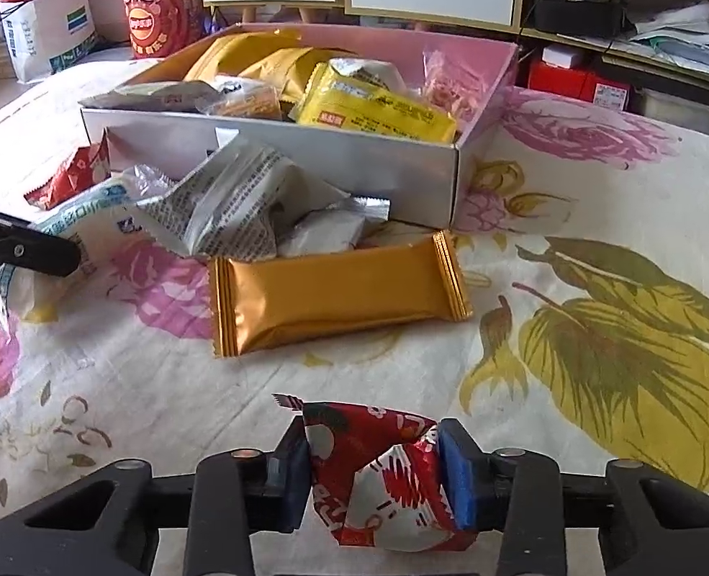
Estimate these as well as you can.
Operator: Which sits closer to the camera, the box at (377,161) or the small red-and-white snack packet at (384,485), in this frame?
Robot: the small red-and-white snack packet
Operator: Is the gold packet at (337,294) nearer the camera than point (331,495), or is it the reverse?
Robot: point (331,495)
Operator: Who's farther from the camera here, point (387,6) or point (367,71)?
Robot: point (387,6)
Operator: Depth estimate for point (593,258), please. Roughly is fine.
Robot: approximately 254 mm
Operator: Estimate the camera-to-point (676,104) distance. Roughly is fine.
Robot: approximately 994 mm
